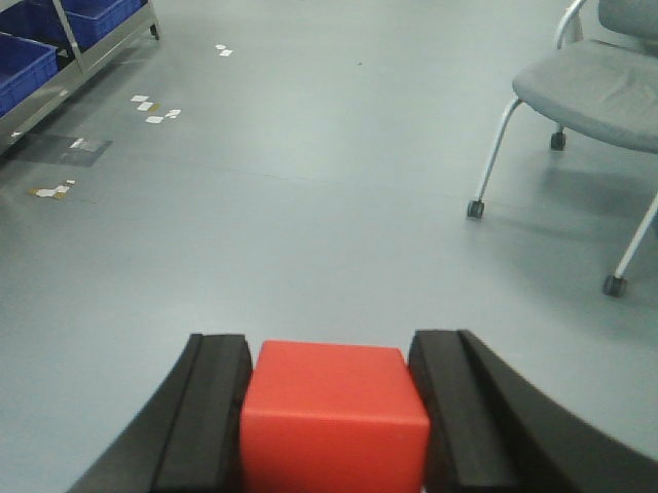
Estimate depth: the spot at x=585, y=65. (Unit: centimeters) Maybe 132.8 centimeters.
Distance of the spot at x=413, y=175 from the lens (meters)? Its depth is about 1.709 meters.
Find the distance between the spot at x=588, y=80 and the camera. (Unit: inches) The camera is 50.0 inches from the spot at x=588, y=80.
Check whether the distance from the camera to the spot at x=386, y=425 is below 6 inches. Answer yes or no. Yes
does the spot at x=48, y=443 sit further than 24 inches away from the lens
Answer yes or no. Yes
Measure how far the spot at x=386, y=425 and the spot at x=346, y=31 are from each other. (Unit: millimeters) It's about 2661 millimeters.
